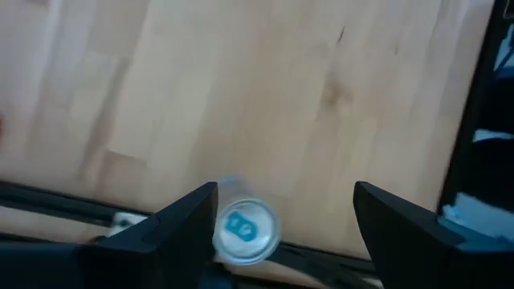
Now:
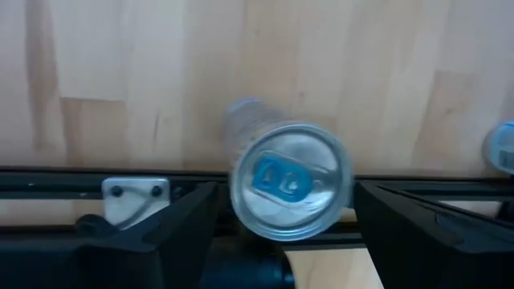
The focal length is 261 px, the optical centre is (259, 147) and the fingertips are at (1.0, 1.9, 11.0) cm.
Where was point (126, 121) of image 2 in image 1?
[144, 175]
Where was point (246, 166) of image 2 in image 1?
[223, 216]
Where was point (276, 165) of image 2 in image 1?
[240, 218]
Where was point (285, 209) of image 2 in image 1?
[242, 245]
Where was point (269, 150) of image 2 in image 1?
[237, 210]
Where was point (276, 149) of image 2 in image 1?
[242, 210]
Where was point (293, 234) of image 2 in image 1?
[245, 261]
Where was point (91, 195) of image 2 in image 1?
[103, 223]
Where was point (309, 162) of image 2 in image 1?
[256, 220]
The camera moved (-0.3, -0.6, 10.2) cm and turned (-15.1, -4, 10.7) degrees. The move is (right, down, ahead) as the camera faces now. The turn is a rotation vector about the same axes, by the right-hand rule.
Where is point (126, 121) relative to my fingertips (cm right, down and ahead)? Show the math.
In image 1: (144, 175)
Lens distortion: small
Without the rotation = (144, 175) rotated by (15.1, 4, -10.7) degrees = (166, 125)
Disparity in x = 166 - 126 = 40 px
Pixels from centre = 166 - 259 = -93 px
Depth = (focal length · move right - pixels from centre · move ahead) / disparity = (261 · (-0.3) - (-93) · 10.2) / 40 = (-78.3 - (-948.6)) / 40 = 870.3 / 40 = 21.8 cm
Right of the camera = (x - centre x) · depth / focal length = (126 - 259) · 21.8 / 261 = -11.1 cm
Down from the camera = (y - centre y) · depth / focal length = (121 - 147) · 21.8 / 261 = -2.2 cm
Offset = (right, down, depth) - fingertips = (-11.1, -2.2, 21.8) - (1.0, 1.9, 11.0) = (-12.1, -4.1, 10.8) cm
Between the fingers? no
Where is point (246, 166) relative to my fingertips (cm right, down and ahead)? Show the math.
In image 1: (223, 216)
Lens distortion: small, but the parallax is too slight for a reliable depth
Depth ≈ 10.4 cm
Right of the camera = (x - centre x) · depth / focal length = (246 - 259) · 10.4 / 261 = -0.5 cm
Down from the camera = (y - centre y) · depth / focal length = (166 - 147) · 10.4 / 261 = 0.8 cm
Offset = (right, down, depth) - fingertips = (-0.5, 0.8, 10.4) - (1.0, 1.9, 11.0) = (-1.5, -1.1, -0.6) cm
Between the fingers? maybe
